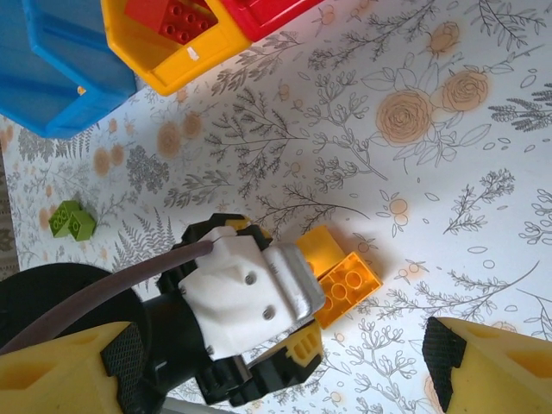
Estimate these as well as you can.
Which side, left or right, should the arm veer to avoid clipping the yellow-orange bin at (167, 64)?
Answer:
right
Where would you grab the yellow-orange bin at (167, 64), its left or right side, to pull it out toward the nearest side edge of the image?
Answer:
left
